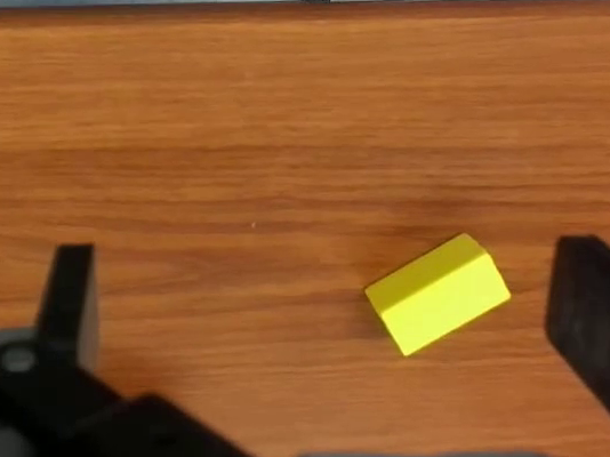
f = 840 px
> 0.089m wide hole, the yellow block pass or not
yes
> Estimate the actual length of the yellow block. (Unit: meters) A rough figure will do.
That's around 0.06m.
